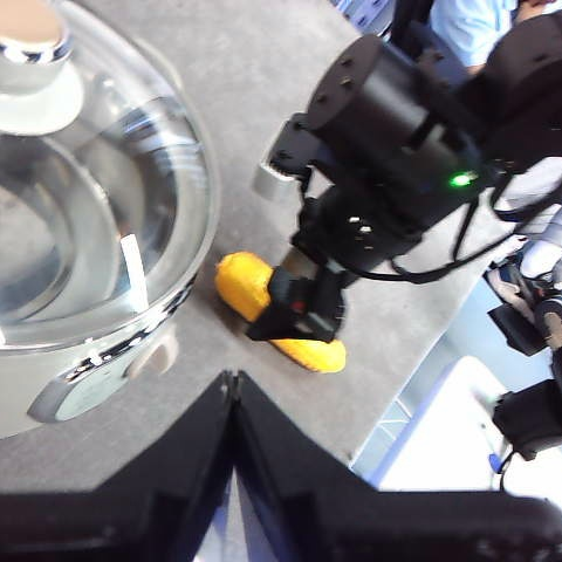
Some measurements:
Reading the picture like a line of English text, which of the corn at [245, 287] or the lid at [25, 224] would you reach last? the corn
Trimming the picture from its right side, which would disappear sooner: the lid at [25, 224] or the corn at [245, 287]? the corn
